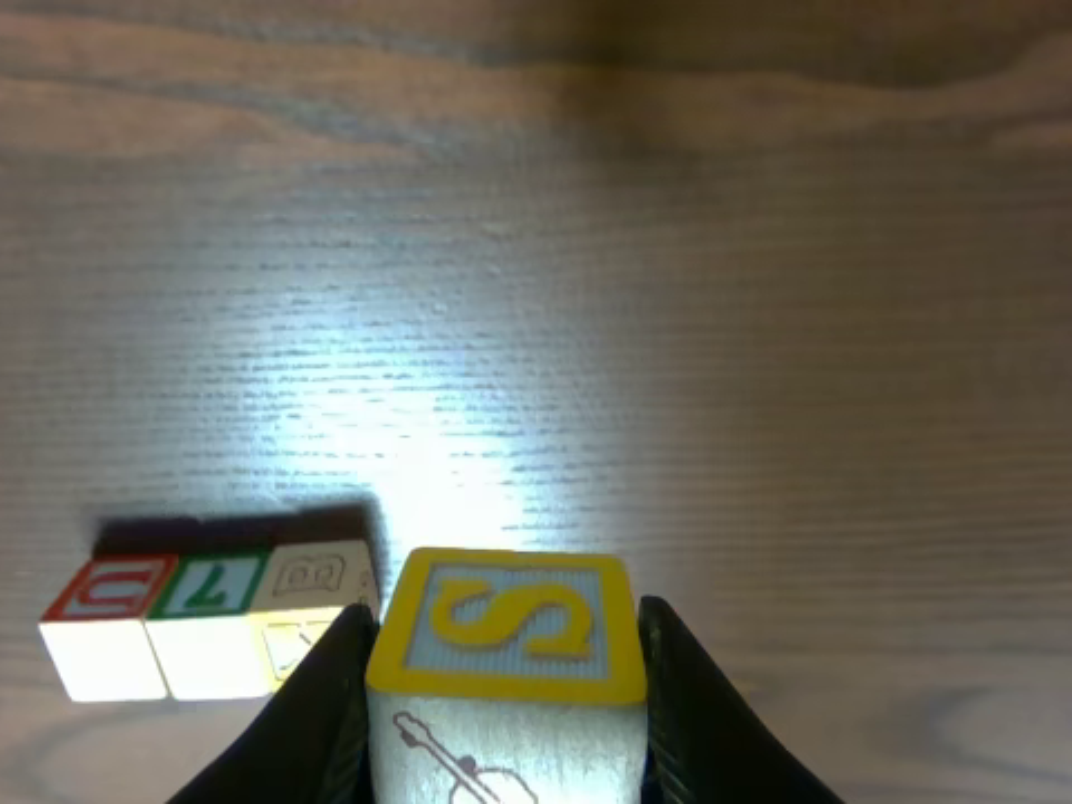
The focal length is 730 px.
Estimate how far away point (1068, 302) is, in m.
0.189
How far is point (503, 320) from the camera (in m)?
0.193
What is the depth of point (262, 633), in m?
0.202
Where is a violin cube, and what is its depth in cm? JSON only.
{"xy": [508, 659], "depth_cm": 8.0}
